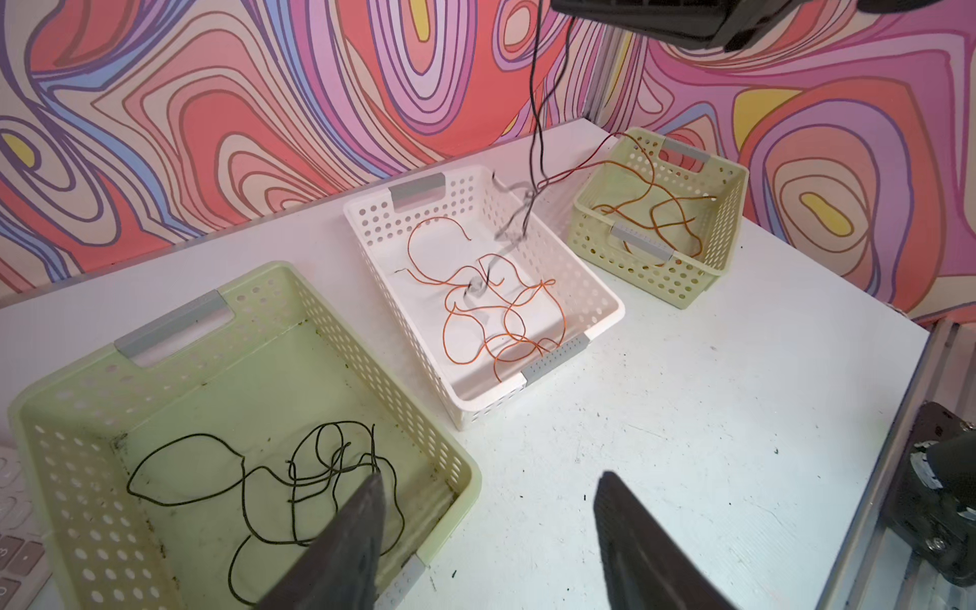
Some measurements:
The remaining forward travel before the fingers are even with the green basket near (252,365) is 24.1 centimetres.
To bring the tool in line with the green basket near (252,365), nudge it left.
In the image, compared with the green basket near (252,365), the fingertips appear lower.
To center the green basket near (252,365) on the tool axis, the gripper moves 25.4 centimetres left and 13.7 centimetres down.
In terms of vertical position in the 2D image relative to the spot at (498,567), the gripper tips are further up.
